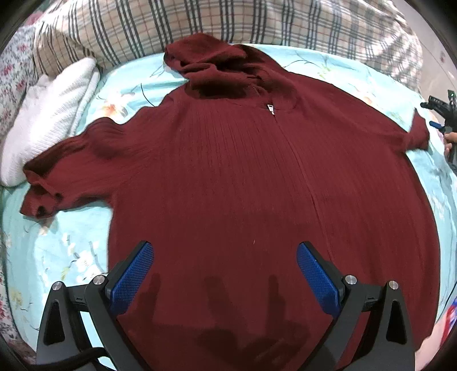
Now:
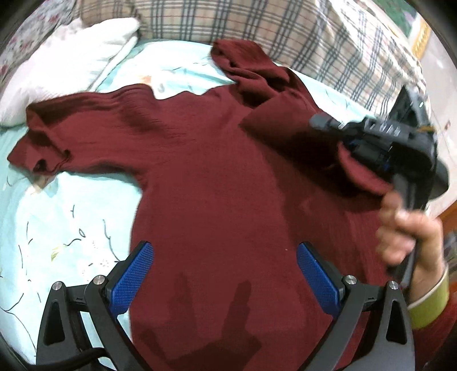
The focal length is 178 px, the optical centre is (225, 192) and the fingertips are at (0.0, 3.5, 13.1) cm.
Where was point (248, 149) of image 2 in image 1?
[205, 142]
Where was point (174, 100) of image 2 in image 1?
[134, 120]
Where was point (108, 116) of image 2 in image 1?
[82, 154]
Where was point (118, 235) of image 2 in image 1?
[101, 251]
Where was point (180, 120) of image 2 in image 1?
[141, 135]
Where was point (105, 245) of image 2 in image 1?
[93, 262]
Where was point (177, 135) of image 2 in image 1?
[139, 151]
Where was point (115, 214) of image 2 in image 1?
[97, 235]
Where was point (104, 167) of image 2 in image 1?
[85, 199]
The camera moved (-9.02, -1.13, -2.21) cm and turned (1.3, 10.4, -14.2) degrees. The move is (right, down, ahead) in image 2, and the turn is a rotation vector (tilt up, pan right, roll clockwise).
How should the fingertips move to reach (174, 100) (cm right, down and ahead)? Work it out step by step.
Same point in image 1: (134, 120)
Lens distortion: too large to triangulate
Depth by eye ≈ 25.1 cm
Right of the camera ≈ -8.3 cm
Down from the camera ≈ -14.9 cm
From the fingertips = (right, down, depth) − fingertips = (-8.3, -14.9, 25.1) − (0.0, 3.5, 13.1) = (-8.3, -18.4, 12.0) cm
If I closed now, would that point be between the fingertips? no
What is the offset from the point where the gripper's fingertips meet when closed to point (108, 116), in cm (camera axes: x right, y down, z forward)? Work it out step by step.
Same point in image 1: (82, 154)
Lens distortion: too large to triangulate
Depth by eye ≈ 20.3 cm
Right of the camera ≈ -17.4 cm
Down from the camera ≈ -11.3 cm
From the fingertips = (right, down, depth) − fingertips = (-17.4, -11.3, 20.3) − (0.0, 3.5, 13.1) = (-17.4, -14.8, 7.2) cm
If I closed now, would that point be between the fingertips? no
